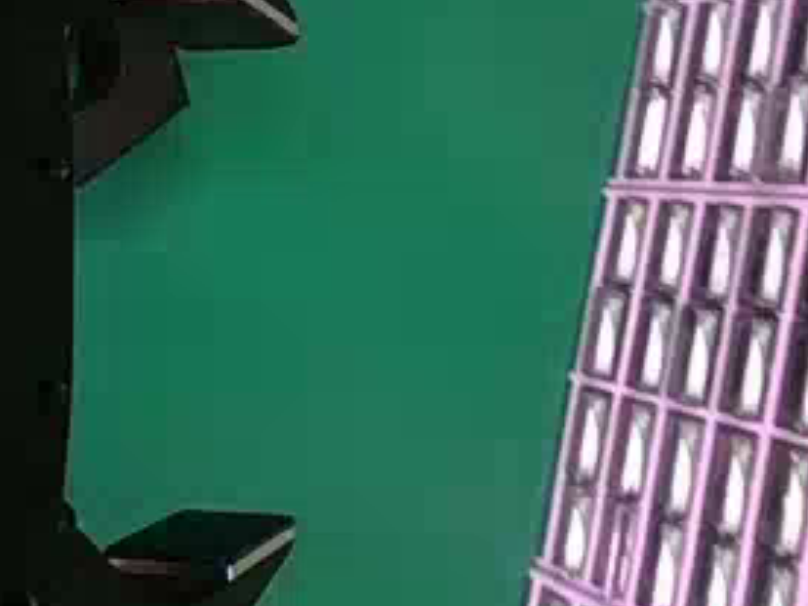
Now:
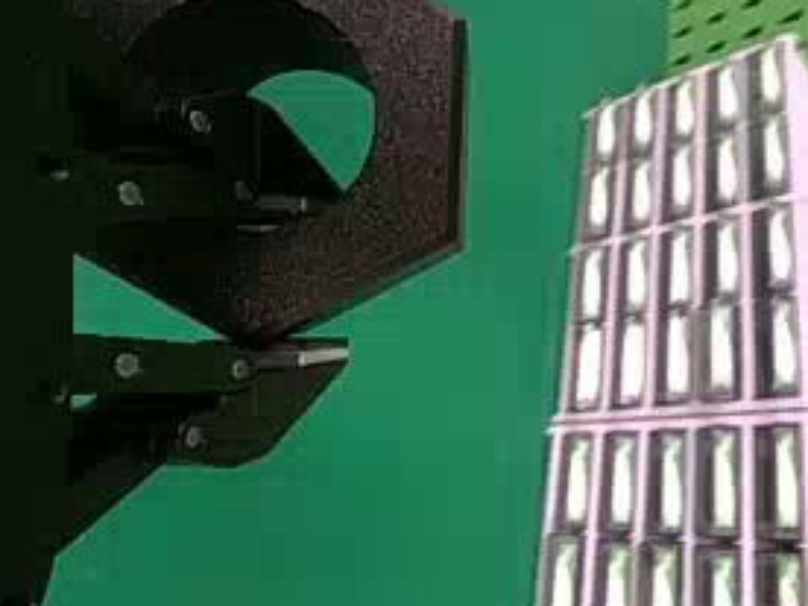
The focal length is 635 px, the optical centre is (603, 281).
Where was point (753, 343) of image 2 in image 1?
out of view
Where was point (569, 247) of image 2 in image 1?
[643, 0]
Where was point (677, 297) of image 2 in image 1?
[755, 70]
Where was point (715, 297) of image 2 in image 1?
[796, 74]
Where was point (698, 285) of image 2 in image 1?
[779, 59]
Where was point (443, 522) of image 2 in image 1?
[502, 266]
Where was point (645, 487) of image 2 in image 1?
[695, 256]
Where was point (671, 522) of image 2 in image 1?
[717, 290]
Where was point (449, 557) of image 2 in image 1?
[506, 297]
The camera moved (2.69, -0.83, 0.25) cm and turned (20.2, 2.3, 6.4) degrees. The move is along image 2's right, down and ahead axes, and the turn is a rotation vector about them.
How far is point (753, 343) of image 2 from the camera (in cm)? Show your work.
In image 1: out of view, so can't triangulate
Estimated depth ≈ 46.3 cm
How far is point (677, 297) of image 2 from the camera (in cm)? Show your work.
In image 1: (755, 70)
Lens distortion: small
Without the rotation = (755, 70) rotated by (-20.2, -2.3, -6.4) degrees = (710, 288)
Shift in x = 710 - 677 = 33 px
Pixels from centre = 710 - 603 = 107 px
Depth = (focal length × move right - pixels from centre × move ahead) / shift = (635 × 2.69 - 107 × 0.25) / 33 = (1708.15 - 26.75) / 33 = 1681.4 / 33 = 51.0 cm
